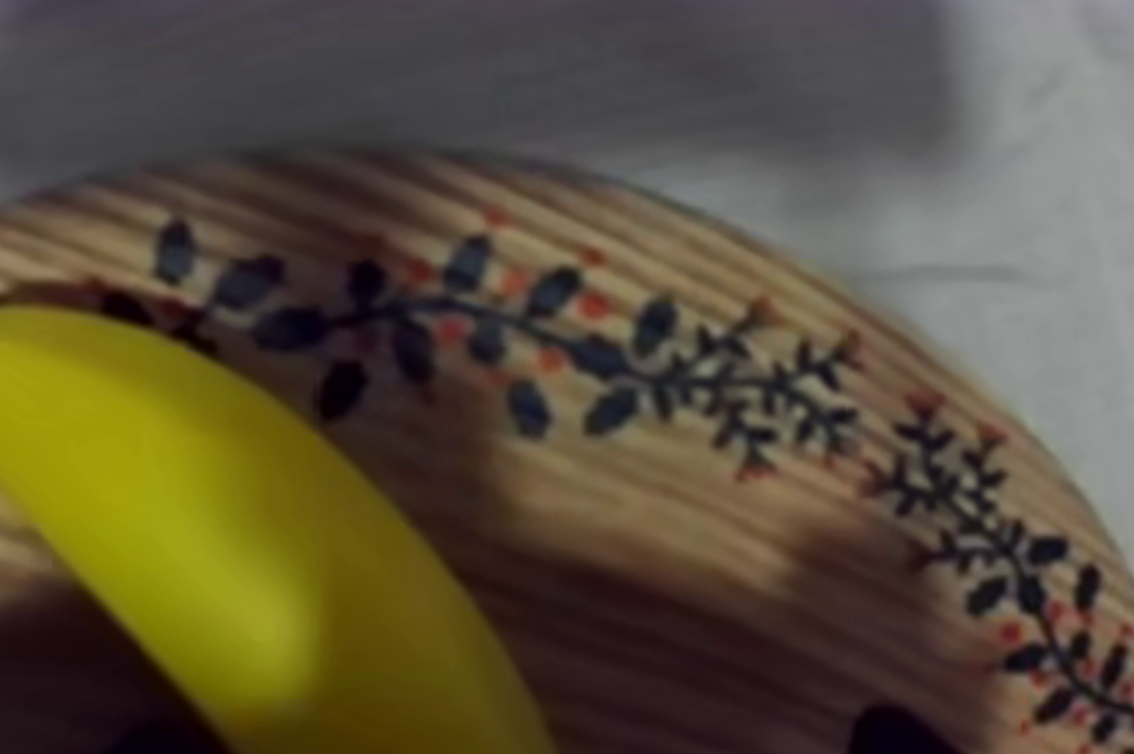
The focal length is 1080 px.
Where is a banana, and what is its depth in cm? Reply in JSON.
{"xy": [276, 601], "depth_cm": 9.4}
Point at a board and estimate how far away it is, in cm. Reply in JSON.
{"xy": [714, 626], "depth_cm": 14.0}
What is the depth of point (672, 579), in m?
0.138
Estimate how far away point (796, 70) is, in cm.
13.7
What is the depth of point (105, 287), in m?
0.115
